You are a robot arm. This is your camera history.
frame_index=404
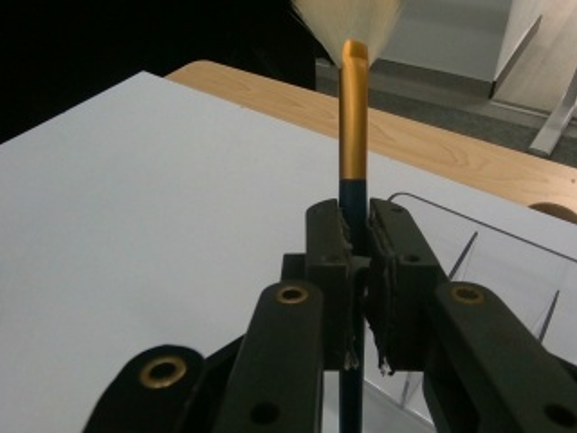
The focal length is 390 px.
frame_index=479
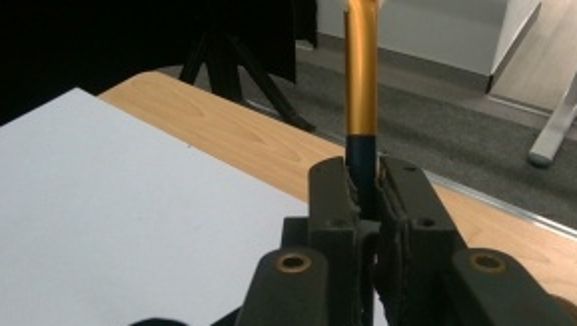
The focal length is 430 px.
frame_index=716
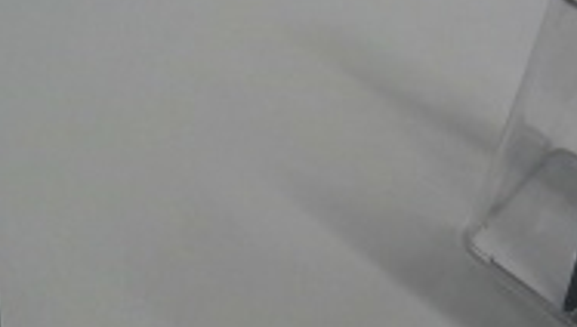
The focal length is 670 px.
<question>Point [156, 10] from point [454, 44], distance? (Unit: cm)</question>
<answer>approximately 12.8cm</answer>
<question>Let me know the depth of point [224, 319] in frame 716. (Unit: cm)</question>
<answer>approximately 20.9cm</answer>
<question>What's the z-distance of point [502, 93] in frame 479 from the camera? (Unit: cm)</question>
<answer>approximately 157.6cm</answer>
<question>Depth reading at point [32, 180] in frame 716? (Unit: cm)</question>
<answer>approximately 24.4cm</answer>
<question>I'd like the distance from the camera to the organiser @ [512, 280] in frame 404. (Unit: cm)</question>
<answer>approximately 22.8cm</answer>
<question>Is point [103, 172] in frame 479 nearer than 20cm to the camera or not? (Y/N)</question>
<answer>N</answer>
